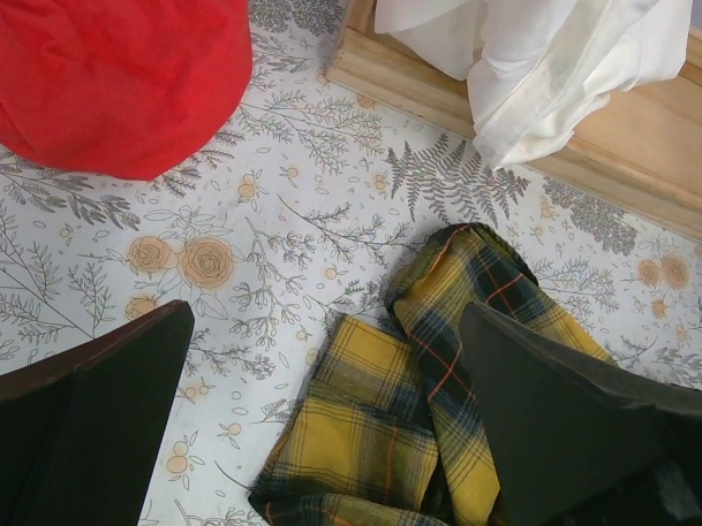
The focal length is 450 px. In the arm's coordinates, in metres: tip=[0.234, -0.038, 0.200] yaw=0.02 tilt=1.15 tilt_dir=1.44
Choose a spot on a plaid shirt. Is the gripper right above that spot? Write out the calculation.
Plaid shirt: pixel (385, 446)
Going straight down, the gripper lands at: (245, 343)
Error right in the picture ≈ 0.097 m
Error up in the picture ≈ -0.070 m
Picture right, in the arm's axes = (cos(yaw), sin(yaw)) = (cos(0.02), sin(0.02)) = (1.000, 0.020)
Picture up, in the arm's axes = (-sin(yaw), cos(yaw)) = (-0.020, 1.000)
Move = error right · picture right + error up · picture up = 0.097 · (1.000, 0.020) + (-0.070) · (-0.020, 1.000) = (0.098, -0.068) m
New position = tip + move = (0.234, -0.038) + (0.098, -0.068) = (0.332, -0.106) m
Distance to move = √(0.098² + (-0.068)²) = 0.119 m
Lined up (within 0.02 m)? 0.119 ≥ 0.02, so no
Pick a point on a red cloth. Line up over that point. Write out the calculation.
Red cloth: pixel (111, 74)
Going straight down, the gripper lands at: (245, 343)
Error right in the picture ≈ -0.106 m
Error up in the picture ≈ 0.179 m
Picture right, in the arm's axes = (cos(yaw), sin(yaw)) = (cos(0.02), sin(0.02)) = (1.000, 0.020)
Picture up, in the arm's axes = (-sin(yaw), cos(yaw)) = (-0.020, 1.000)
Move = error right · picture right + error up · picture up = -0.106 · (1.000, 0.020) + 0.179 · (-0.020, 1.000) = (-0.110, 0.177) m
New position = tip + move = (0.234, -0.038) + (-0.110, 0.177) = (0.124, 0.139) m
Distance to move = √((-0.110)² + 0.177²) = 0.208 m
Already lined up (within 0.02 m)? 0.208 ≥ 0.02, so no
